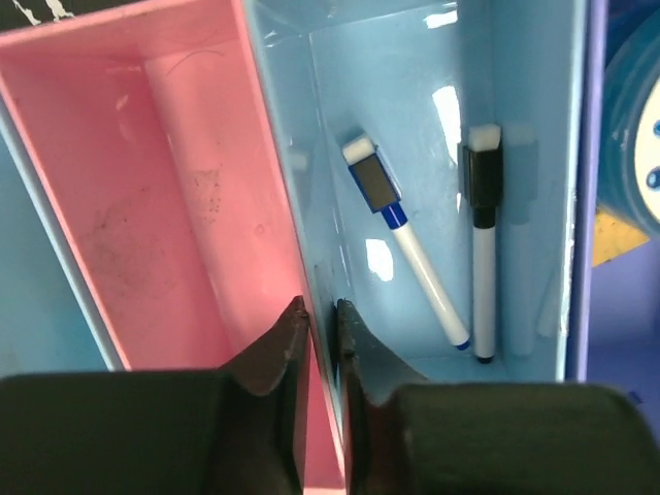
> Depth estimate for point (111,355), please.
about 0.14m
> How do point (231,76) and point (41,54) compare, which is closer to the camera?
point (41,54)
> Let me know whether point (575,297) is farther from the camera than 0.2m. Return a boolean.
false
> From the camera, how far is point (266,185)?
about 0.18m
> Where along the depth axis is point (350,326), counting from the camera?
about 0.11m
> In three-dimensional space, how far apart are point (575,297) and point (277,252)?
about 0.13m
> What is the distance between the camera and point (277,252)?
about 0.19m
